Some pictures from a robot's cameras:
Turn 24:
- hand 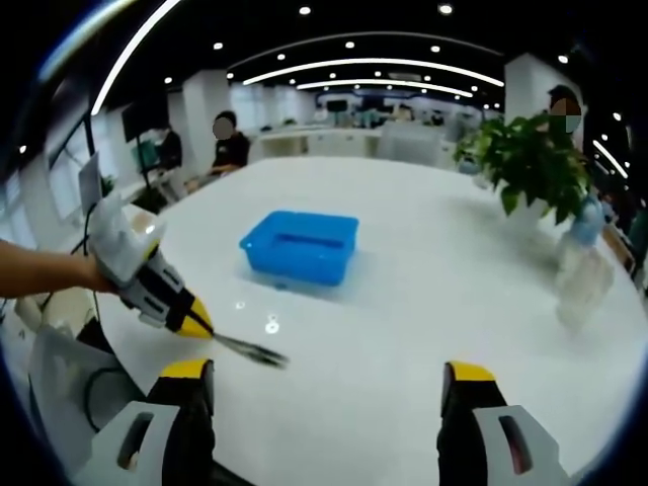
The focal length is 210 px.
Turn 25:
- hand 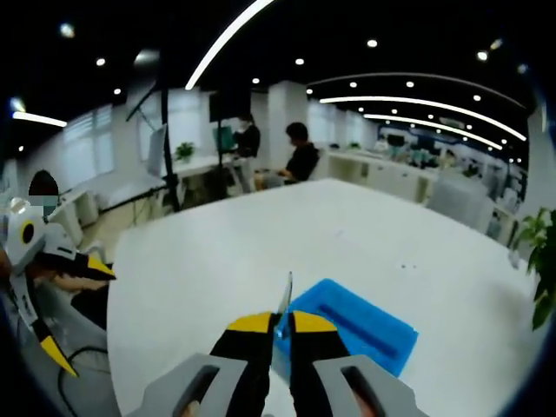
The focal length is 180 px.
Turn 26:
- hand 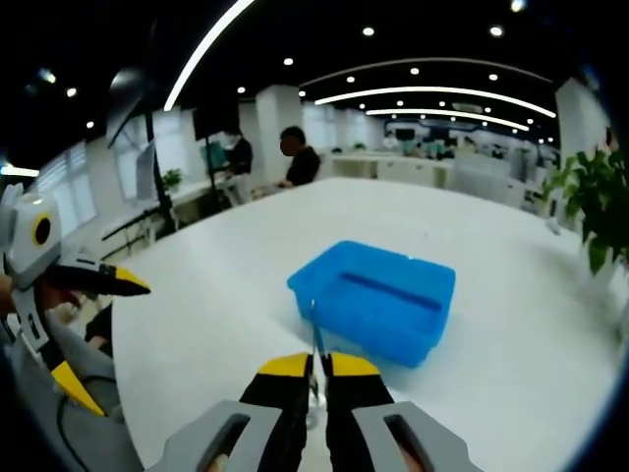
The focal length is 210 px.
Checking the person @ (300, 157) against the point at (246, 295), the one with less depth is the point at (246, 295).
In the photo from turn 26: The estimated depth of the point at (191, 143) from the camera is 315.9cm.
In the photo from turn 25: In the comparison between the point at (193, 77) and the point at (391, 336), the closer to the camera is the point at (391, 336).
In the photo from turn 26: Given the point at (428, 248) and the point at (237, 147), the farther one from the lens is the point at (237, 147).
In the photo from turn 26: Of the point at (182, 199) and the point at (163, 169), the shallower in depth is the point at (182, 199).
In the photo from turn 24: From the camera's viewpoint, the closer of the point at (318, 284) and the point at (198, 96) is the point at (318, 284).
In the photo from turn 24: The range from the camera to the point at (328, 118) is 455.5cm.
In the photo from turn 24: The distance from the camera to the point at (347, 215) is 48.5cm.
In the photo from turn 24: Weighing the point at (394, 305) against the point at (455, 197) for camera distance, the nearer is the point at (394, 305).
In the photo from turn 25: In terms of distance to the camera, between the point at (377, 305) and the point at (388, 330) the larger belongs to the point at (377, 305).
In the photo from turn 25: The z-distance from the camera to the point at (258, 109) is 395.3cm.
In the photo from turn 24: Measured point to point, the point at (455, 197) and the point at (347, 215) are 38.7cm apart.
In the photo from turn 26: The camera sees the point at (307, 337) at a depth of 22.0cm.
